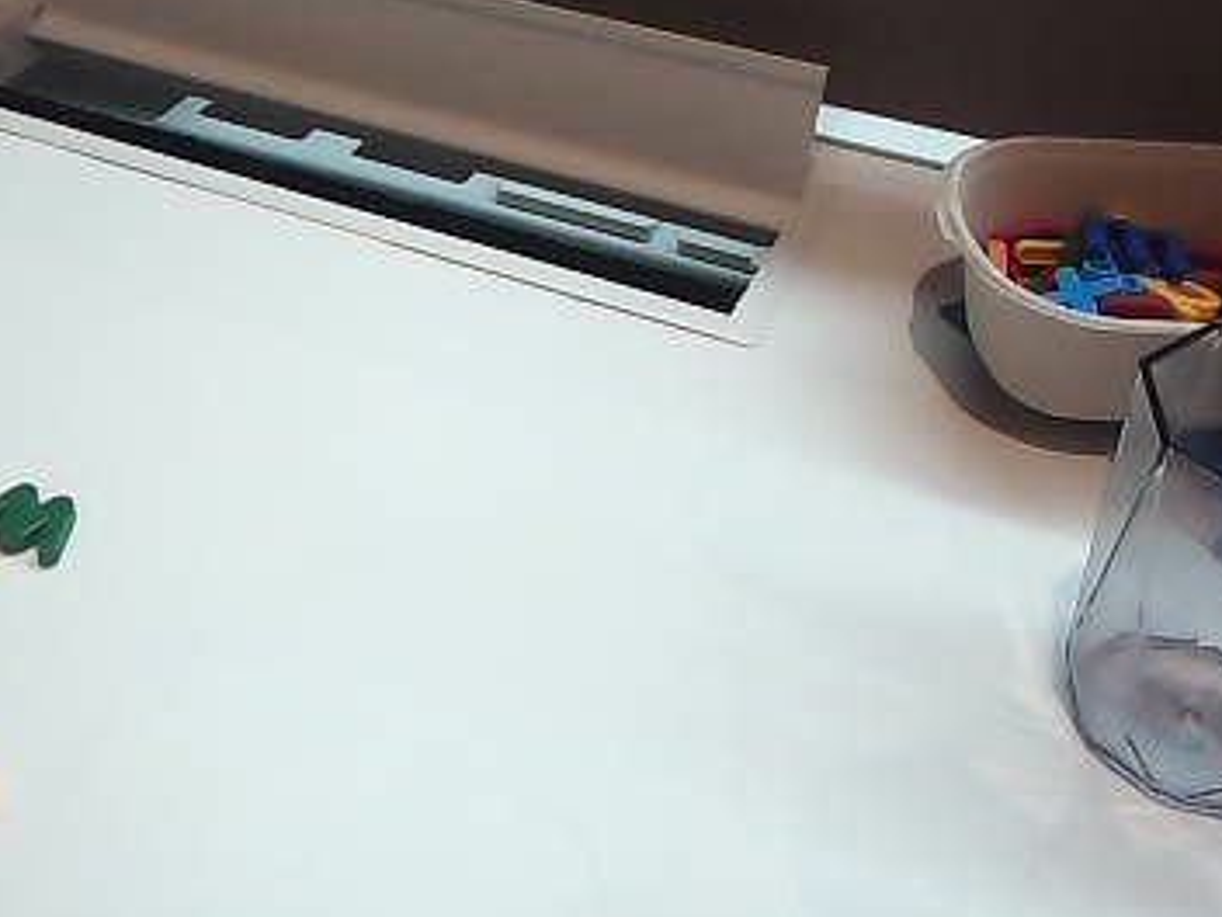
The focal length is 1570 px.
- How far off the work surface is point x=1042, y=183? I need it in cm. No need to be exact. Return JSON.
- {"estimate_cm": 5}
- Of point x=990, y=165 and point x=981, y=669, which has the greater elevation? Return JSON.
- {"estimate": "point x=990, y=165"}
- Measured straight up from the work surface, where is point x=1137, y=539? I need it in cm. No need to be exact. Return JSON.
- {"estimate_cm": 7}
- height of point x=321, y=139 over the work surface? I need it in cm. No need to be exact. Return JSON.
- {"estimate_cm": 0}
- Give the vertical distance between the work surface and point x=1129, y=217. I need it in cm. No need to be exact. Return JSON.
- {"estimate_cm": 4}
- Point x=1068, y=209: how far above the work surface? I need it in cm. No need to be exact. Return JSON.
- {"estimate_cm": 4}
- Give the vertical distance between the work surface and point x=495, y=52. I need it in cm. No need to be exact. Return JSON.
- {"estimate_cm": 3}
